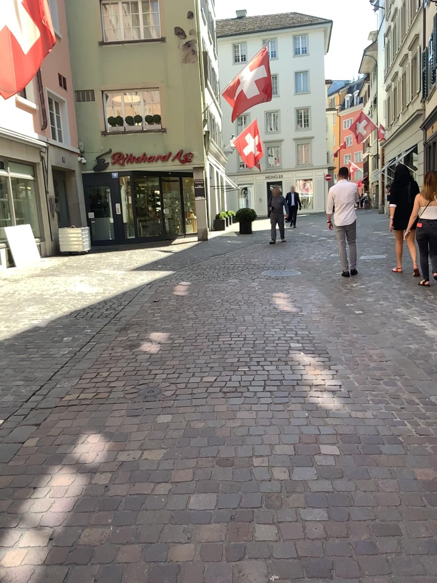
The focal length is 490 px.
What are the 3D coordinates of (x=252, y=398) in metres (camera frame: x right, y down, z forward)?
(0.22, 0.73, 3.29)

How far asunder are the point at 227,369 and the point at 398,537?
6.86 feet

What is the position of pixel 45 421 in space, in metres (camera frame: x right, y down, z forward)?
(-1.13, 0.85, 3.16)

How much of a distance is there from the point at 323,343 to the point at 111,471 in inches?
98.1

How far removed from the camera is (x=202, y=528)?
2004 millimetres

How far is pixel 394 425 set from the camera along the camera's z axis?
283 centimetres

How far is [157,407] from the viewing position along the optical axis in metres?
3.23

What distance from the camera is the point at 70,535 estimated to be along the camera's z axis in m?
2.02

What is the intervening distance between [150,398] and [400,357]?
2.08 meters

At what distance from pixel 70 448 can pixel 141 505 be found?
762mm

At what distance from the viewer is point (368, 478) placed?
231 cm

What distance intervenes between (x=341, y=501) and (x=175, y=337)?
115 inches

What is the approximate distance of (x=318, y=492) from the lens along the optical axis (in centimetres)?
222

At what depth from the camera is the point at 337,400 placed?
320cm

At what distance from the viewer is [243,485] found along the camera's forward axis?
2295 millimetres

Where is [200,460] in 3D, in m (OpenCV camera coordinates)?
(-0.10, 0.89, 2.54)

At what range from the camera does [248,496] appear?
221cm
